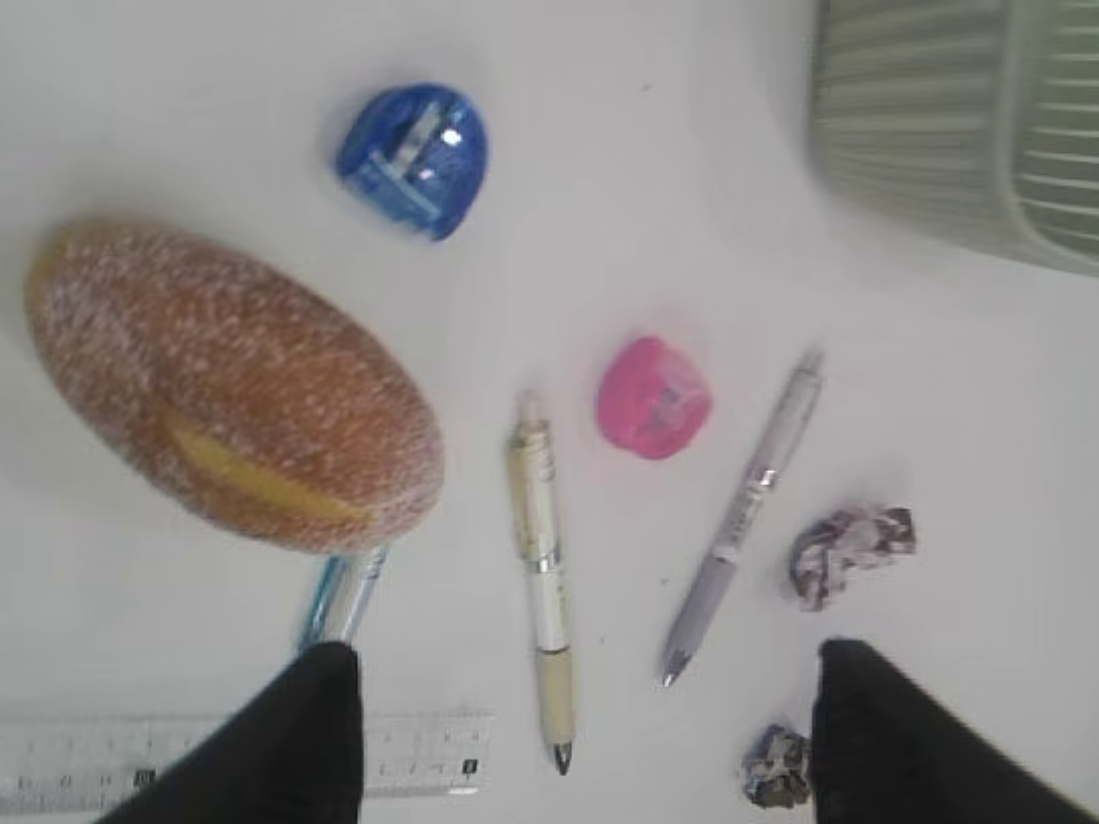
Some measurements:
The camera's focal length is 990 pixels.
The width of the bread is 0.06 m.
